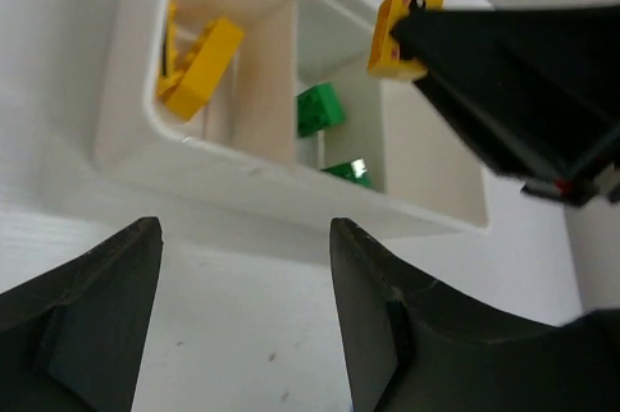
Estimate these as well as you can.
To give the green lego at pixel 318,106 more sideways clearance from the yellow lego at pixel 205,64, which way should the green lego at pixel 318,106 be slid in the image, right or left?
right
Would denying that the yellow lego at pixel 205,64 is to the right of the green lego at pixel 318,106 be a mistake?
no
